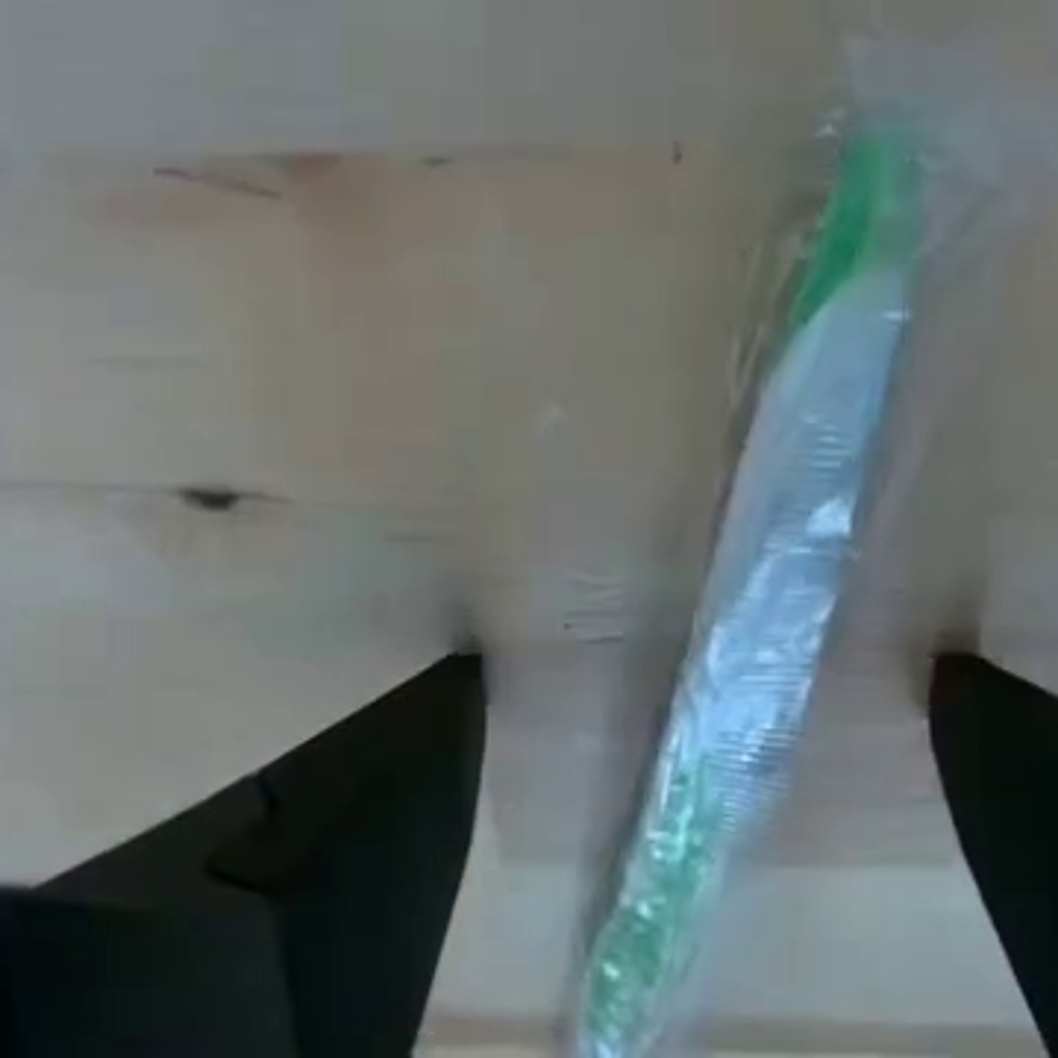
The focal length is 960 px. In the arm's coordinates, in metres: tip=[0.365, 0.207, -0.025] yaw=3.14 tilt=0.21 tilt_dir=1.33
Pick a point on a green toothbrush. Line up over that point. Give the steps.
Green toothbrush: pixel (768, 592)
Where the gripper would land: (716, 693)
Offset right in the image ≈ 0.003 m
Offset up in the image ≈ 0.026 m
Image right, in the arm's axes = (cos(yaw), sin(yaw)) = (cos(3.14), sin(3.14)) = (-1.000, 0.002)
Image up, in the arm's axes = (-sin(yaw), cos(yaw)) = (-0.002, -1.000)
Move = offset right · image right + offset up · image up = 0.003 · (-1.000, 0.002) + 0.026 · (-0.002, -1.000) = (-0.003, -0.026) m
New position = tip + move = (0.365, 0.207) + (-0.003, -0.026) = (0.362, 0.181) m
Distance to move = √((-0.003)² + (-0.026)²) = 0.026 m
Lined up before the move (within 0.02 m)? 0.026 ≥ 0.02, so no
